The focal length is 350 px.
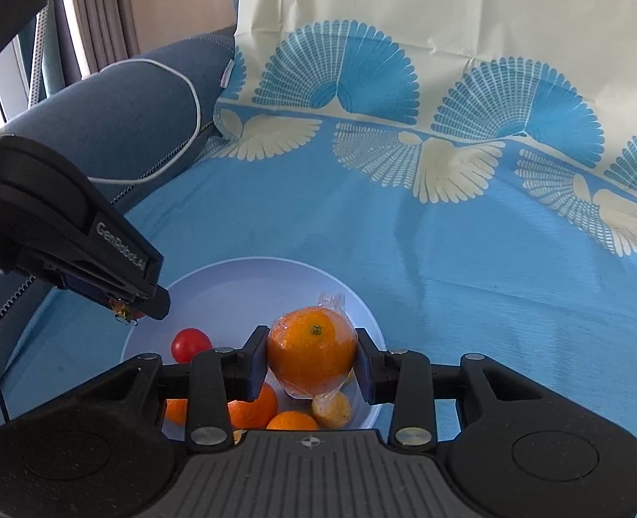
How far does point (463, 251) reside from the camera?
12.85 inches

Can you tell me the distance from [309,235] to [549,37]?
0.446 metres

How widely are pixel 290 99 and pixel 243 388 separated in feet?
1.654

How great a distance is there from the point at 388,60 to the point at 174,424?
19.91 inches

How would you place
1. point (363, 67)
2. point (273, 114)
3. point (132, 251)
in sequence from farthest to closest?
point (273, 114) > point (363, 67) > point (132, 251)

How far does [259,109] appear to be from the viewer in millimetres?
512

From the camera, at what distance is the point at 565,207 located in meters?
0.369

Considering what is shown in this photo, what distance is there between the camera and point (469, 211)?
1.206 feet

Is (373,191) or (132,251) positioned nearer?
(132,251)

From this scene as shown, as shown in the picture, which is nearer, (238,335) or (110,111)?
(238,335)

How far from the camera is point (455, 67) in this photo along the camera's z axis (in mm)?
412

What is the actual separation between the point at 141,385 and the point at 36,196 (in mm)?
61

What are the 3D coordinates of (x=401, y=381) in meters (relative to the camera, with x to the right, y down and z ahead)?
(0.020, 0.030, 0.081)

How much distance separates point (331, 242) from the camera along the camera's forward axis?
1.101 feet

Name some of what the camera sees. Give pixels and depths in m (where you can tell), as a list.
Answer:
- small yellowish fruit [332,409]: 0.197 m
- smaller tomato [190,344]

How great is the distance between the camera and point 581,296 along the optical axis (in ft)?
0.899

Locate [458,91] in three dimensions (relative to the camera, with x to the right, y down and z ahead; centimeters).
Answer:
(20.1, -23.8, 42.7)

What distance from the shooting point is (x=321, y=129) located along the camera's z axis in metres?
0.505
